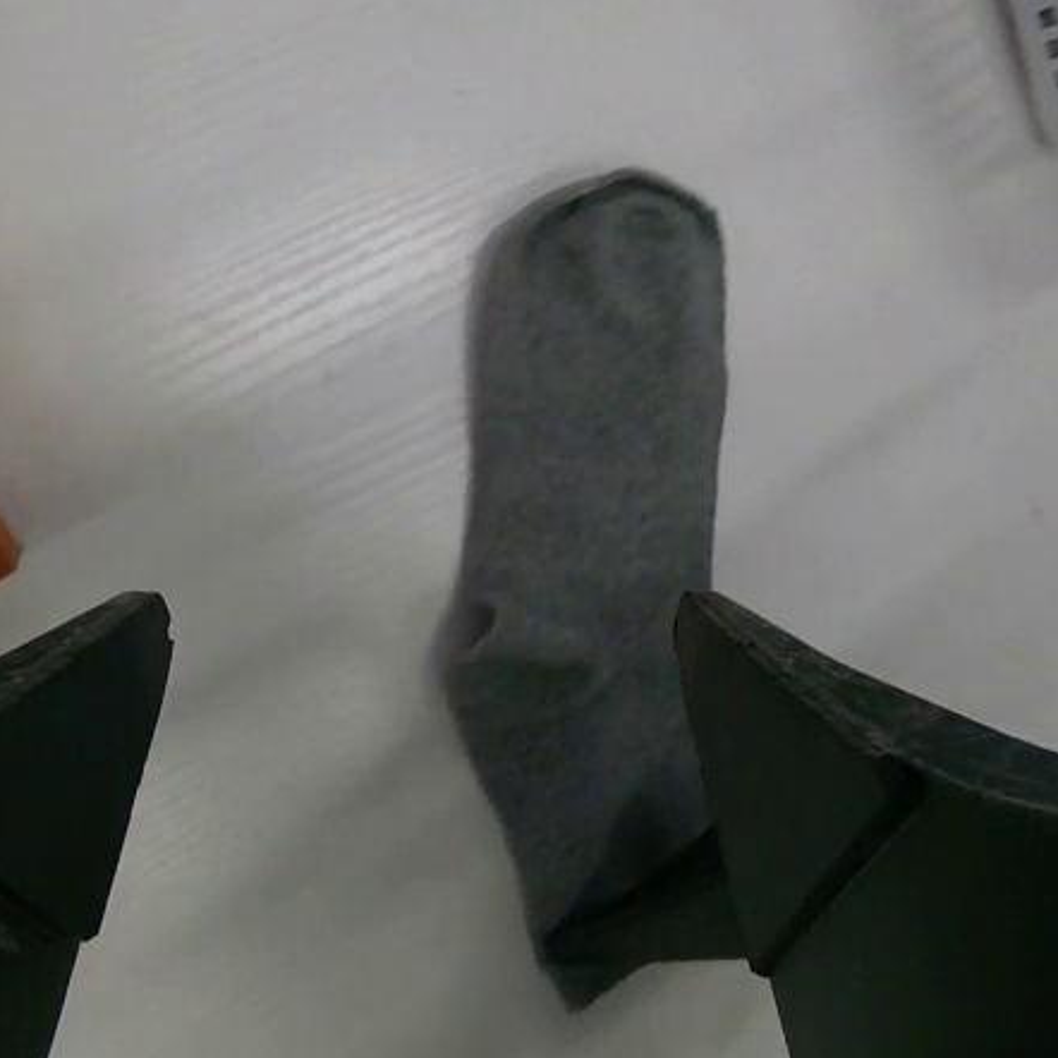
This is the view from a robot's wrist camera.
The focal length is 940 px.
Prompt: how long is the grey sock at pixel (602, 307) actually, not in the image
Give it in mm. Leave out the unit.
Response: 213

